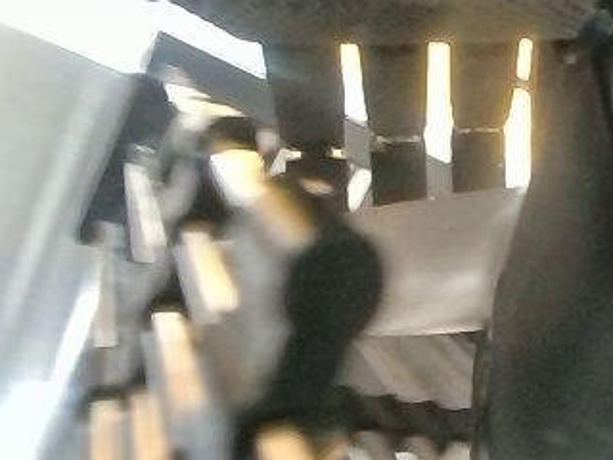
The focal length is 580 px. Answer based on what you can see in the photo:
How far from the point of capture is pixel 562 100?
2.25 inches

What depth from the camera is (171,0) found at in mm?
65

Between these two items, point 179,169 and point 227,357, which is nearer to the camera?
point 227,357

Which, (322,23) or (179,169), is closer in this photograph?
(322,23)

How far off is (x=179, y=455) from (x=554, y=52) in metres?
0.067

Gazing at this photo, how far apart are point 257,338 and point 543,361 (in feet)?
0.110

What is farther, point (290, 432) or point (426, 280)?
point (426, 280)

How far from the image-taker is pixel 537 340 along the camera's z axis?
0.064 m

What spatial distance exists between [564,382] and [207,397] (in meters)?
0.043

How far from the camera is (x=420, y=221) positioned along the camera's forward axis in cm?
11.7

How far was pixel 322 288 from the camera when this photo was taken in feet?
0.227

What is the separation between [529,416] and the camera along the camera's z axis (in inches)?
2.72

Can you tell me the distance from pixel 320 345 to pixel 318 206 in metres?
0.017

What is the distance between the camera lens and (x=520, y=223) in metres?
0.066

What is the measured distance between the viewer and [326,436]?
0.226 ft

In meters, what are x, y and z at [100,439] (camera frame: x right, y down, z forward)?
(-0.028, 0.030, 0.095)

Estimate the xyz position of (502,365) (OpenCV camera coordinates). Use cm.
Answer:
(2.5, 1.8, 7.2)

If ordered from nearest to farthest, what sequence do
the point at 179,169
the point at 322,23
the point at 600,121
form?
the point at 600,121
the point at 322,23
the point at 179,169

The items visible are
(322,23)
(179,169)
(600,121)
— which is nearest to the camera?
(600,121)

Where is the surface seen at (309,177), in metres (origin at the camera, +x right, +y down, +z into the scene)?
(0.001, -0.011, 0.123)

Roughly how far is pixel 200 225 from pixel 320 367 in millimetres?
39

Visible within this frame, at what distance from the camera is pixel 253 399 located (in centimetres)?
7.0

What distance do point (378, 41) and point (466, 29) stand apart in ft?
0.044
